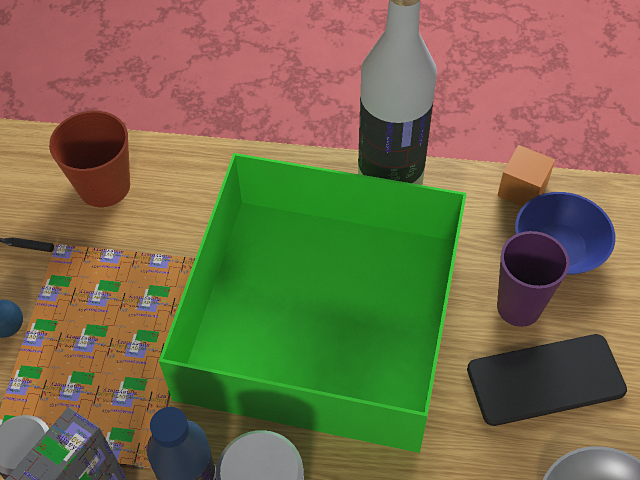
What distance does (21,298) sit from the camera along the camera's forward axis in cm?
101.2

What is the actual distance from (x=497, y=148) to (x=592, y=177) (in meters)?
1.17

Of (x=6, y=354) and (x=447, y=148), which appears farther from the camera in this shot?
(x=447, y=148)

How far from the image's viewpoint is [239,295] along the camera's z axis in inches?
39.65

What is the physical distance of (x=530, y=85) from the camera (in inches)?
93.04

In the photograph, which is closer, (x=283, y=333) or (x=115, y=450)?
(x=115, y=450)

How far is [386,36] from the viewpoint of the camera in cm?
89.2

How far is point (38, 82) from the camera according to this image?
94.19 inches

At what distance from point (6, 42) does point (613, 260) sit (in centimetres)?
192.9

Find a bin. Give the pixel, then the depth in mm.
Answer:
[317,301], 1002 mm

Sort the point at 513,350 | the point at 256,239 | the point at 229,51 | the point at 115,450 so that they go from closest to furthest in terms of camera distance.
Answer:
1. the point at 115,450
2. the point at 513,350
3. the point at 256,239
4. the point at 229,51

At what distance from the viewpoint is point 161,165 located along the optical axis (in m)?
1.11

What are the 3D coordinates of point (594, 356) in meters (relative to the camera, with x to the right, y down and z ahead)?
(0.281, 0.119, 0.955)

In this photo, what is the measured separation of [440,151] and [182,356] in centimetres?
141.7

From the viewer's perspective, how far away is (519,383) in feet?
3.08

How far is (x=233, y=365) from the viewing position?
961 millimetres

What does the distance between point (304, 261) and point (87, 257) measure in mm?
239

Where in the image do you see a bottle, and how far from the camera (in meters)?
(179, 448), 0.762 meters

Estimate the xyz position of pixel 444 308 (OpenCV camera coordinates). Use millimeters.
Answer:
(119, 66, 896)
